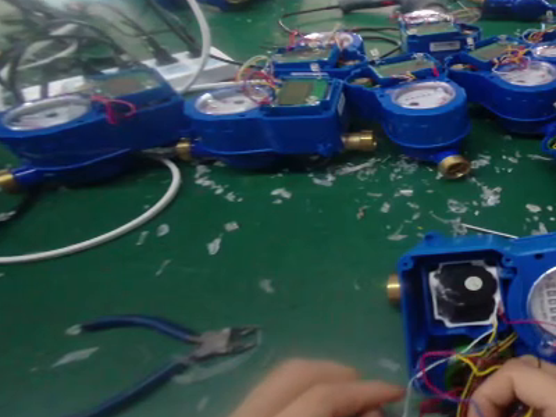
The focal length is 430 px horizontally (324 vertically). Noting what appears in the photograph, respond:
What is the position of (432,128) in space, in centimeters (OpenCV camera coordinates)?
(13.1, -9.3, 38.4)

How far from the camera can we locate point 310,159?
0.510 metres

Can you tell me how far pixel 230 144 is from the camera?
0.467 m

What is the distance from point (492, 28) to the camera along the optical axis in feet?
2.292

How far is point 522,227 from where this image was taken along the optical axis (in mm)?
356

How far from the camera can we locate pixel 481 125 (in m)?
0.480

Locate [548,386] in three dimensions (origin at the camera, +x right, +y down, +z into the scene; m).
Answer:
(0.112, 0.106, 0.185)

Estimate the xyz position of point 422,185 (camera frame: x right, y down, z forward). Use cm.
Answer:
(13.4, -2.4, 42.9)

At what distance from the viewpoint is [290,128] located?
42.5 centimetres

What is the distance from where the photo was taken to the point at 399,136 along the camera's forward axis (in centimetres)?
41.7

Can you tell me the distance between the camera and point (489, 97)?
16.28 inches

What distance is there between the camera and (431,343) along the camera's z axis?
0.265m
